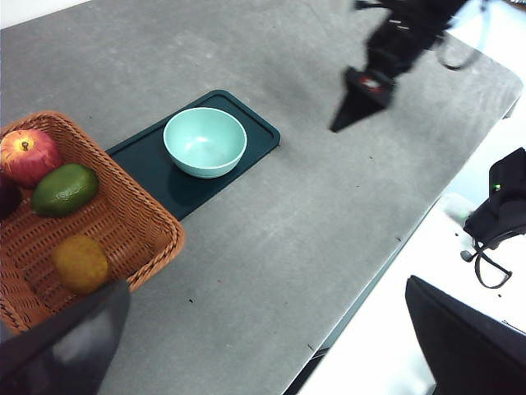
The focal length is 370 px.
the green fruit near <64, 189> width, estimated - 5 centimetres
camera range to the red apple near <29, 156> - 46 centimetres
the green fruit near <64, 189> vs the mint-teal bowl near <205, 141> nearer - The green fruit
